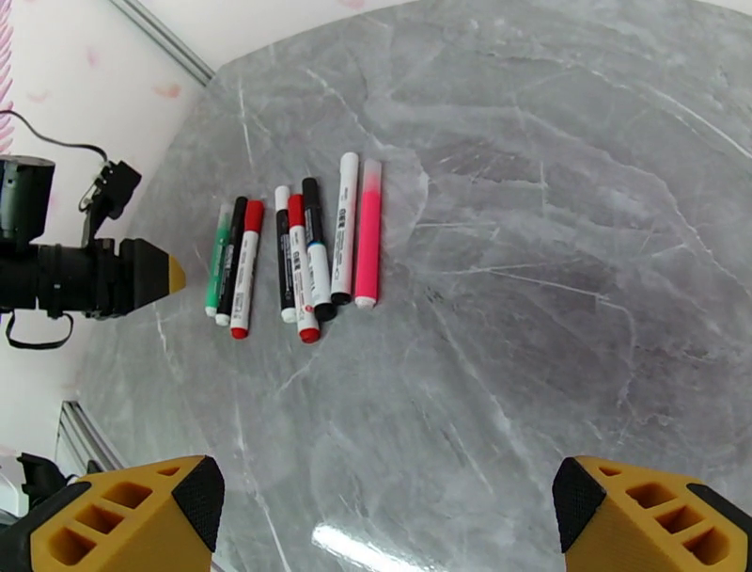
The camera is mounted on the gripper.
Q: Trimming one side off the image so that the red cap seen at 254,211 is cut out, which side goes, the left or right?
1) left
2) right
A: 1)
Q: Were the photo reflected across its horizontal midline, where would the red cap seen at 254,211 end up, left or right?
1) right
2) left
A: 2)
